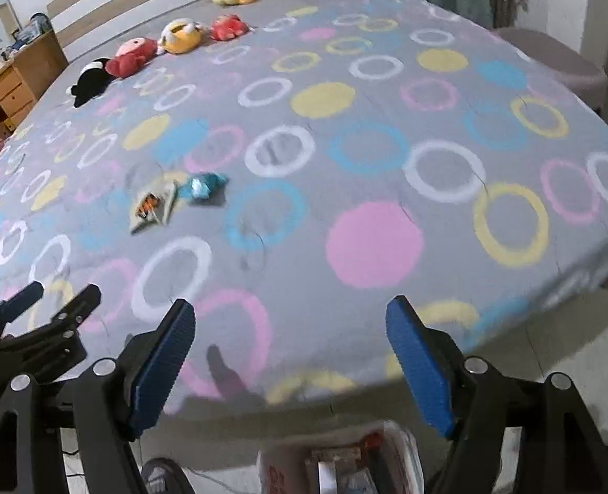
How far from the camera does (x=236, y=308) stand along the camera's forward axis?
30.6cm

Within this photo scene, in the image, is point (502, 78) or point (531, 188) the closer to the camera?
point (531, 188)

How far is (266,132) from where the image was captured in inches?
18.43

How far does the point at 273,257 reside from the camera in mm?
333

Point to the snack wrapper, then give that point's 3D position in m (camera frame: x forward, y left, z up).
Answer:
(154, 205), at (0.402, 0.203, 0.054)

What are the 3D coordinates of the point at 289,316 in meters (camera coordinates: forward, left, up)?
(0.293, 0.013, -0.064)

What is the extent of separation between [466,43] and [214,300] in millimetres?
705

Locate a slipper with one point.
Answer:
(168,487)

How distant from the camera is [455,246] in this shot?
0.298m

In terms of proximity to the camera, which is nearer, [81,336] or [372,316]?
[372,316]

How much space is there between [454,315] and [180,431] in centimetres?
69.0

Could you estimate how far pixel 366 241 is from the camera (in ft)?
1.060

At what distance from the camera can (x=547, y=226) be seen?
28.3 centimetres

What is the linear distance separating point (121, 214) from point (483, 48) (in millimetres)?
763

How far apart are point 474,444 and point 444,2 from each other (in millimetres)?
1393

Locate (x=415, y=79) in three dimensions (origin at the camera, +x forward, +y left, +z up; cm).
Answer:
(48.4, -19.9, 28.9)

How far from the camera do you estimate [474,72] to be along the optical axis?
1.531 feet

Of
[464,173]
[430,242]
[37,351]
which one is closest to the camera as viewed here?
[37,351]

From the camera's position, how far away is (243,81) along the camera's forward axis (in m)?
0.595
